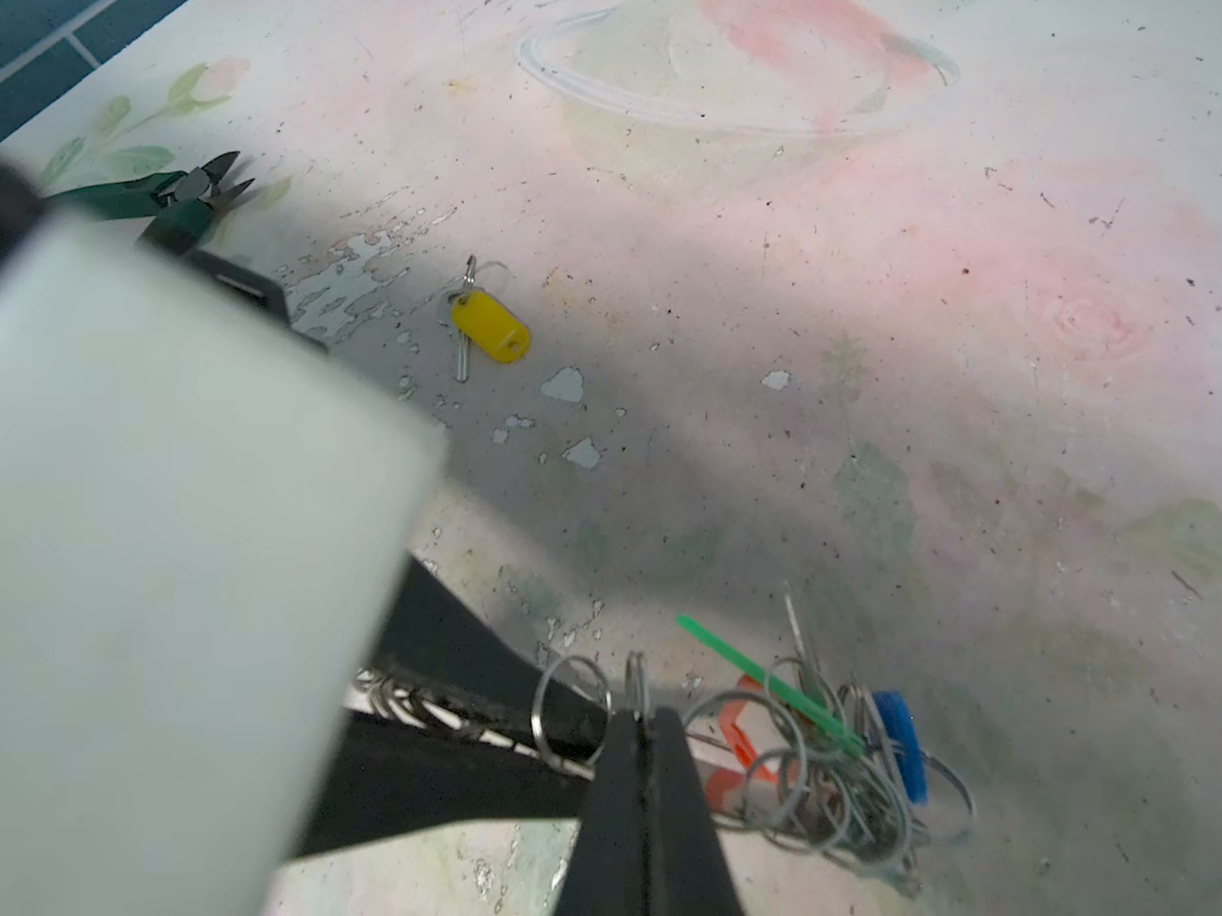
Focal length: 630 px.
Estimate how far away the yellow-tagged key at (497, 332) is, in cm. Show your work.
True span ≈ 4.6 cm
Endpoints: (458, 297), (522, 355)
Span in the image = √((522 - 458)² + (355 - 297)²) = 86 px
Distance from the camera = focal length · true span / span in the image = 630 · 4.6 / 86 = 33.7 cm
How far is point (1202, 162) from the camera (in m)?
0.315
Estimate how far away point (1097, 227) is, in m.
0.307
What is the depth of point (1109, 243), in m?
0.301
